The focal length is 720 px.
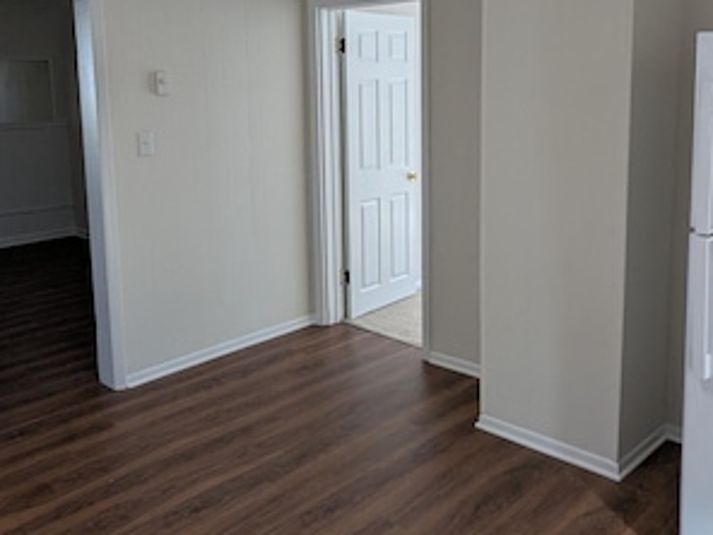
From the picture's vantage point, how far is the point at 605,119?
9.09ft

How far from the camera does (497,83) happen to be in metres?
3.04

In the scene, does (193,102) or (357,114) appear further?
(357,114)

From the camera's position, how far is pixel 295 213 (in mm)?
4612

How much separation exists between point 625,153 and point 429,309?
5.55ft

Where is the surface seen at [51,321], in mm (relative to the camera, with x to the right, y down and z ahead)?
(-2146, 367, 4952)

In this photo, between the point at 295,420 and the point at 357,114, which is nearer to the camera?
the point at 295,420

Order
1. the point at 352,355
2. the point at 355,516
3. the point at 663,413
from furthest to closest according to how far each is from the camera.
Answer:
the point at 352,355
the point at 663,413
the point at 355,516

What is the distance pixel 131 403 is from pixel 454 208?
1.99 metres

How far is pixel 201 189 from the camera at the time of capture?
4.04 m

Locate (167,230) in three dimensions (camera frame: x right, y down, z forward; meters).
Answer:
(-1.06, -0.22, 3.92)

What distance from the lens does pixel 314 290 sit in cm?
481

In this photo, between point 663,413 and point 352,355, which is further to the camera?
point 352,355

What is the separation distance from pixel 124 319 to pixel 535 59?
2.46 metres

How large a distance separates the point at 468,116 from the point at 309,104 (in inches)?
45.5

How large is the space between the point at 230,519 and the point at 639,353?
5.78 feet

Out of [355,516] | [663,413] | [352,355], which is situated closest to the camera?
[355,516]

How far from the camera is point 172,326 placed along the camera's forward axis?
4.07 m

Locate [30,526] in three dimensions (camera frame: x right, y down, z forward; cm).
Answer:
(-123, 96, 273)

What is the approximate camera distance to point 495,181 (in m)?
3.16

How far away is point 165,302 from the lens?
400 centimetres

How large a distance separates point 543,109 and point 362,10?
1994mm

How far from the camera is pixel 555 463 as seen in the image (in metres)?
3.19
